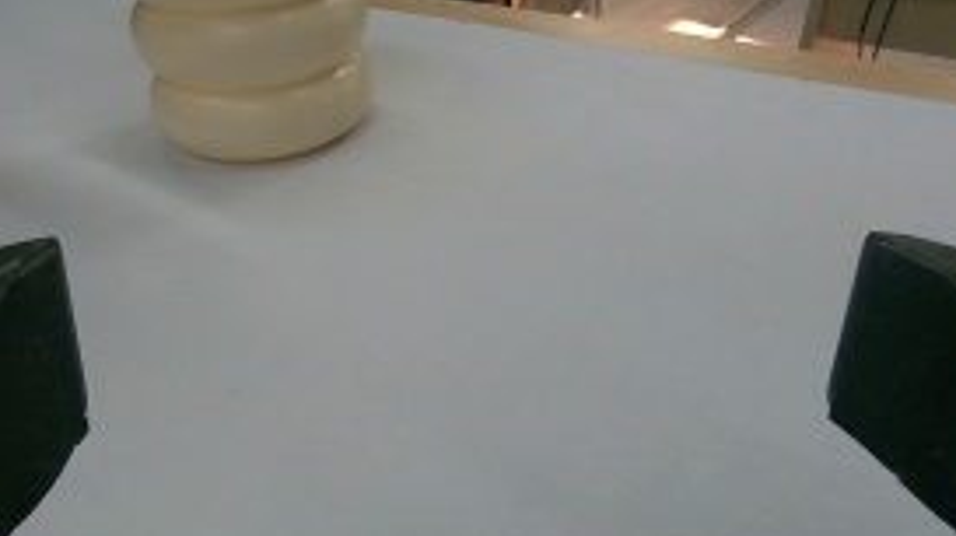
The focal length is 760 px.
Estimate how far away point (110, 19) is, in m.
0.53
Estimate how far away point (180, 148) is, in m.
0.35
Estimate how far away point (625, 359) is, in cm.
21.5
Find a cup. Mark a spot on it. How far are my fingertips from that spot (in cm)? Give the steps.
Where the fingertips would meet: pixel (461, 320), depth ≈ 11.2 cm
Cup: pixel (243, 19), depth ≈ 29.6 cm
Ahead = object depth − fingertip depth = 29.6 − 11.2 = 18.4 cm
Right of the fingertips ≈ -7.0 cm
Down from the fingertips ≈ -10.7 cm
Total distance = √(ahead² + right² + down²) = √(18.4² + (-7.0)² + (-10.7)²) = 22.4 cm
